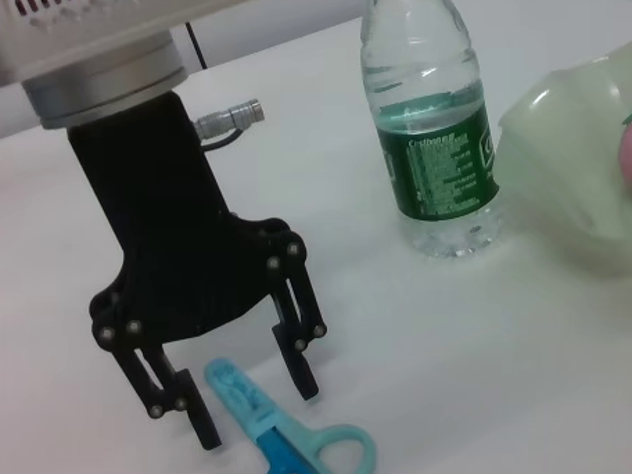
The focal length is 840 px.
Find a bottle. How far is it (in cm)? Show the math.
Position in the image: (420, 71)
Edge pixels: (368, 101), (478, 73)
Apparent size = √((478 - 368)² + (101 - 73)²) = 114 px
Physical size ≈ 5.7 cm
Distance from the camera = focal length × physical size / apparent size = 840 × 5.7 / 114 = 42.0 cm
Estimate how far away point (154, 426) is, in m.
0.401
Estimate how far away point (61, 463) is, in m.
0.392
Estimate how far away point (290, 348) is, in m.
0.373
